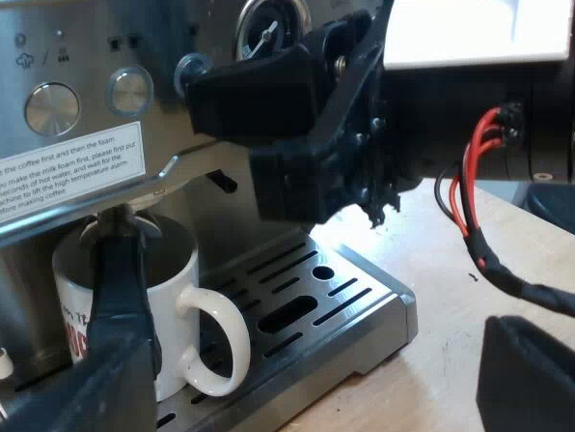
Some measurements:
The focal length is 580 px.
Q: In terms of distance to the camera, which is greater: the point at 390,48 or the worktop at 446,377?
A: The more distant is the worktop at 446,377.
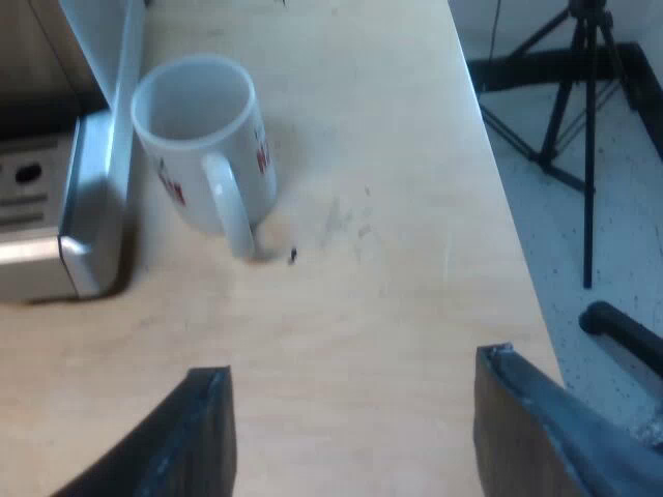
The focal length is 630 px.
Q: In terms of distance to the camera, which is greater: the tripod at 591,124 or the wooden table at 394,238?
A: The more distant is the tripod.
